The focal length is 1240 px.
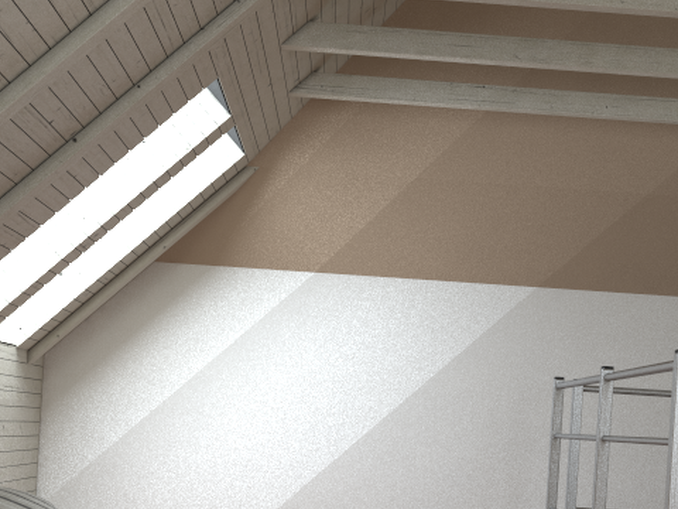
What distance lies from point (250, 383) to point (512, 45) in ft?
6.73

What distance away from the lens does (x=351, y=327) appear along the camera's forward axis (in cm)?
563

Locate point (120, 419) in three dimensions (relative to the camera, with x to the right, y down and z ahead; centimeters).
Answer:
(-98, 74, 557)

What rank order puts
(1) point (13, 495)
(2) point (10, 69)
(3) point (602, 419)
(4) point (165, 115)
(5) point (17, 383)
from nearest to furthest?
(1) point (13, 495) → (2) point (10, 69) → (3) point (602, 419) → (4) point (165, 115) → (5) point (17, 383)

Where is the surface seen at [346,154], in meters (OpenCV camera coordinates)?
(0.04, -0.41, 5.38)

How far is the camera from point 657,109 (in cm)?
491

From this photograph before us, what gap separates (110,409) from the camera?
558cm

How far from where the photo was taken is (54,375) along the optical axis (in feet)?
18.4

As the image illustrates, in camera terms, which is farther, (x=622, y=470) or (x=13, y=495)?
(x=622, y=470)

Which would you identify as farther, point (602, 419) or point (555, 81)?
point (555, 81)

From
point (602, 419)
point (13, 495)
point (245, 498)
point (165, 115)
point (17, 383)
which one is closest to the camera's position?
point (13, 495)

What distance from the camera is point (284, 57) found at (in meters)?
4.48

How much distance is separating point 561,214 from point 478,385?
2.77 ft

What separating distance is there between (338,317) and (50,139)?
92.8 inches

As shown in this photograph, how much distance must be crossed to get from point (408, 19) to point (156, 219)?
1.30 meters

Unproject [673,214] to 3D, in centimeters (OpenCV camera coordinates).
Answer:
(146, -17, 545)

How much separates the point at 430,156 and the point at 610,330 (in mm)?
1161

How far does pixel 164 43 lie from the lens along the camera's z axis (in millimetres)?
3524

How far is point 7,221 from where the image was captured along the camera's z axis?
378cm

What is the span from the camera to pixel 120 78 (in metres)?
3.50

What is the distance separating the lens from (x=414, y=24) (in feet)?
16.7

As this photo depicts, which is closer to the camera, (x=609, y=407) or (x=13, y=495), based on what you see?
(x=13, y=495)

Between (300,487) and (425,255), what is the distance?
118 cm
